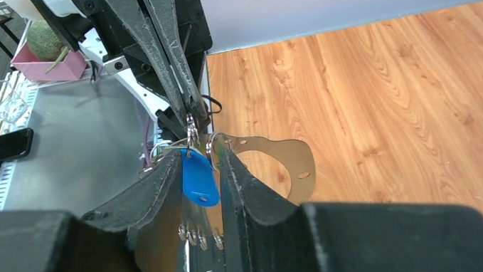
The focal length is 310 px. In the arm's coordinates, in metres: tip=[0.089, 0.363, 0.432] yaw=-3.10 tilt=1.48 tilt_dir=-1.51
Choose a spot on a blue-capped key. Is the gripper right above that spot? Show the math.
Blue-capped key: at (199, 188)
Where the gripper would land: (194, 165)
Error right in the picture ≈ 0.000 m
Error up in the picture ≈ -0.007 m
Picture right, in the arm's axes = (cos(yaw), sin(yaw)) = (cos(-3.10), sin(-3.10)) = (-0.999, -0.042)
Picture up, in the arm's axes = (-sin(yaw), cos(yaw)) = (0.042, -0.999)
Move = error right · picture right + error up · picture up = 0.000 · (-0.999, -0.042) + (-0.007) · (0.042, -0.999) = (0.000, 0.007) m
Goal = tip + move = (0.089, 0.363) + (0.000, 0.007) = (0.089, 0.370) m
Length of the move = √(0.000² + 0.007²) = 0.007 m
Lined up (within 0.02 m)? 0.007 < 0.02, so yes
